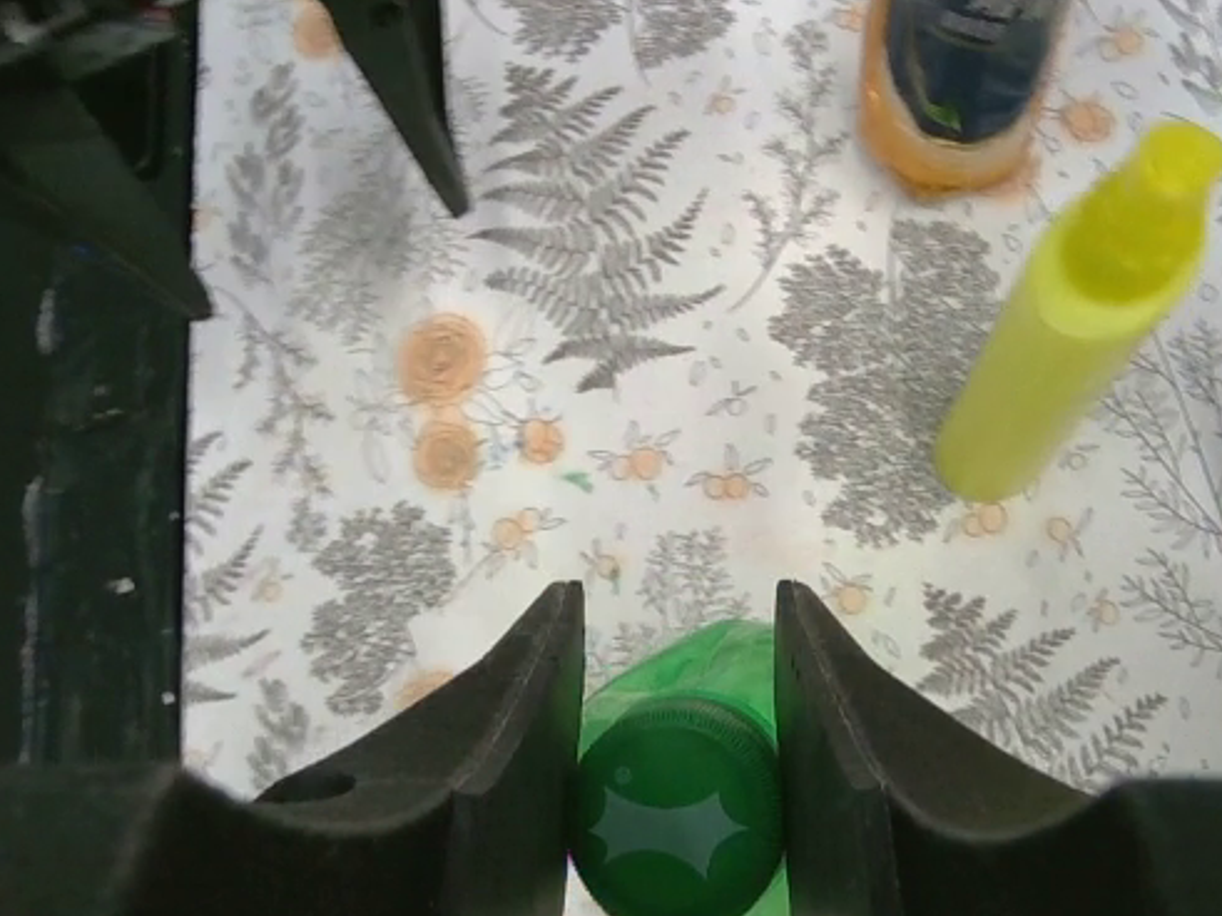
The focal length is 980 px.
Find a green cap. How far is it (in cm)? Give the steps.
Pixel: (678, 837)
Opposite edges: (571, 817), (780, 817)
Apparent size = 780 - 571 = 209 px
Actual size ≈ 2.5 cm
Distance from the camera = focal length · actual size / apparent size = 980 · 2.5 / 209 = 11.7 cm
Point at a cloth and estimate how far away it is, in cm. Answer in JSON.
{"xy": [660, 382], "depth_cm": 39.0}
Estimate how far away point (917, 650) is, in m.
0.355
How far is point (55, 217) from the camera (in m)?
0.268
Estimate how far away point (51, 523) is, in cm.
41.8
